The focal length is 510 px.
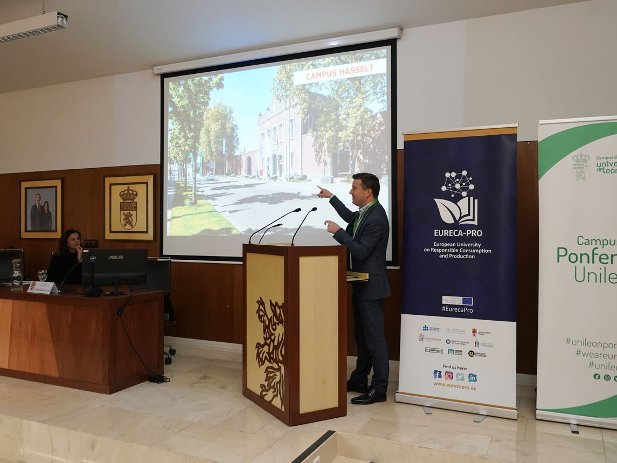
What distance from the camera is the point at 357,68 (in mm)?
4768

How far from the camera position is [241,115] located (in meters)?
5.38

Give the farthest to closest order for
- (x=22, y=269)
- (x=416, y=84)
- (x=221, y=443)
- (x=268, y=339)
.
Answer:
(x=22, y=269), (x=416, y=84), (x=268, y=339), (x=221, y=443)

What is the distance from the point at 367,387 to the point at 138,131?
384 cm

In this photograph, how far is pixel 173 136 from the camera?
223 inches

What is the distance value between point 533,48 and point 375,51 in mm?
1327

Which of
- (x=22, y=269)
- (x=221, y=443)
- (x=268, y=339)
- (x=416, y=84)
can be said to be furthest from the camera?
(x=22, y=269)

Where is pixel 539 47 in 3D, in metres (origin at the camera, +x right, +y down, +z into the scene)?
(1.88, -1.50, 4.17)

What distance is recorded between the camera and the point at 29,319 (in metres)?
4.24

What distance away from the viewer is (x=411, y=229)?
3.86m

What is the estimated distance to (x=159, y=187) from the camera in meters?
5.71

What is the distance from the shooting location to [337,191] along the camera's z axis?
485 cm

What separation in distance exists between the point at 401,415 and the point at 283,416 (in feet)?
2.75

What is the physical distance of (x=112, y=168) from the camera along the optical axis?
19.6 ft

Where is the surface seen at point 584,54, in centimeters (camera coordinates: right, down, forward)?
(218, -139, 405)

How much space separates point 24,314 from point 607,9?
5.32 m

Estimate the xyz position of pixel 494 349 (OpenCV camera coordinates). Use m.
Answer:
(1.30, 0.82, 3.58)

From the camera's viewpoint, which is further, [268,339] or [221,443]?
[268,339]

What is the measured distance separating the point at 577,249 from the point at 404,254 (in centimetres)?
117

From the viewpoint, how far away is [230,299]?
5.36m

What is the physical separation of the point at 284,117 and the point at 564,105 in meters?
2.53

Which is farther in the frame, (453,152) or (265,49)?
(265,49)

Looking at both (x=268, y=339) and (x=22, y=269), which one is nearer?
(x=268, y=339)
